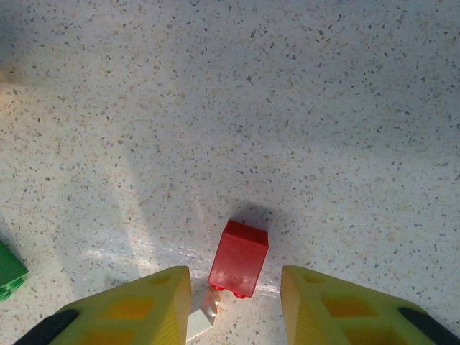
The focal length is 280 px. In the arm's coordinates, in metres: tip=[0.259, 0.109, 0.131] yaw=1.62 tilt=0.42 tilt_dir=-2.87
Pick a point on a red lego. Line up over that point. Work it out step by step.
Red lego: at (239, 259)
Spot straight below the gripper: (250, 212)
Offset right in the image: about -0.006 m
Offset up in the image: about -0.025 m
Image right, in the arm's axes = (cos(yaw), sin(yaw)) = (cos(1.62), sin(1.62)) = (-0.049, 0.999)
Image up, in the arm's axes = (-sin(yaw), cos(yaw)) = (-0.999, -0.049)
Move = offset right * image right + offset up * image up = -0.006 * (-0.049, 0.999) + (-0.025) * (-0.999, -0.049) = (0.025, -0.005) m
New position = tip + move = (0.259, 0.109) + (0.025, -0.005) = (0.284, 0.104) m
Length of the move = sqrt(0.025^2 + (-0.005)^2) = 0.025 m
Already lined up (within 0.02 m)? 0.025 >= 0.02, so no
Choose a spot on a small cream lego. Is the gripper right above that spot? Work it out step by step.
Small cream lego: at (202, 320)
Spot straight below the gripper: (250, 212)
Offset right in the image: about -0.034 m
Offset up in the image: about -0.071 m
Image right, in the arm's axes = (cos(yaw), sin(yaw)) = (cos(1.62), sin(1.62)) = (-0.049, 0.999)
Image up, in the arm's axes = (-sin(yaw), cos(yaw)) = (-0.999, -0.049)
Move = offset right * image right + offset up * image up = -0.034 * (-0.049, 0.999) + (-0.071) * (-0.999, -0.049) = (0.073, -0.030) m
New position = tip + move = (0.259, 0.109) + (0.073, -0.030) = (0.332, 0.079) m
Length of the move = sqrt(0.073^2 + (-0.030)^2) = 0.079 m
Lined up (within 0.02 m)? 0.079 >= 0.02, so no
